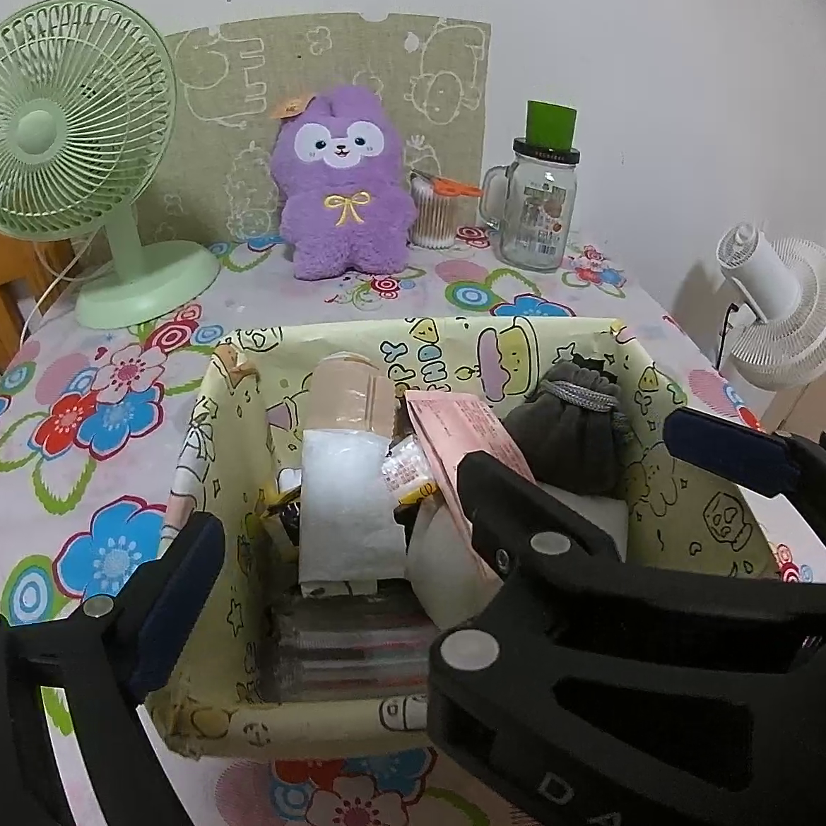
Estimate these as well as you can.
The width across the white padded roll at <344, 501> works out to 3 cm.
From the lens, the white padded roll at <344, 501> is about 15 cm away.
